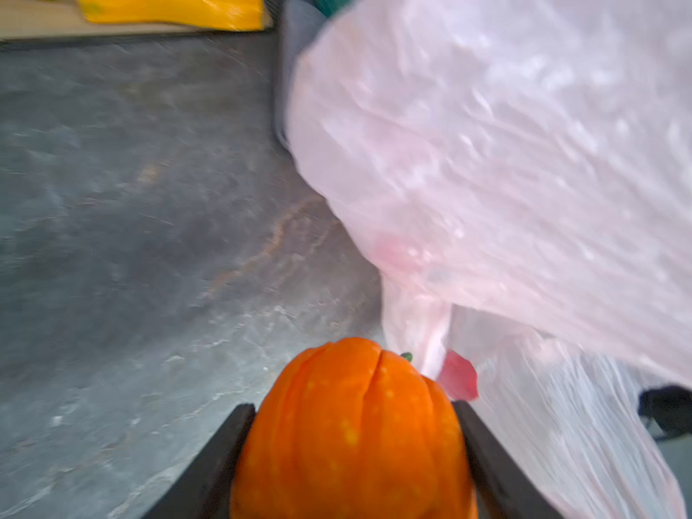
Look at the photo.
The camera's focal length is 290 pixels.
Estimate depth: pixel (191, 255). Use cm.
Approx. 24.2 centimetres
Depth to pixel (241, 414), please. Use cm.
Approx. 9.3 centimetres
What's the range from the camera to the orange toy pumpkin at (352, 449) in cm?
Approx. 6.5 centimetres
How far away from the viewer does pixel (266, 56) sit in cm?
Approx. 30.7 centimetres
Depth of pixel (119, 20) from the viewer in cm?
Approx. 22.4 centimetres
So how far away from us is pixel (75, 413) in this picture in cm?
Approx. 19.6 centimetres
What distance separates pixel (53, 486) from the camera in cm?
Approx. 18.5 centimetres
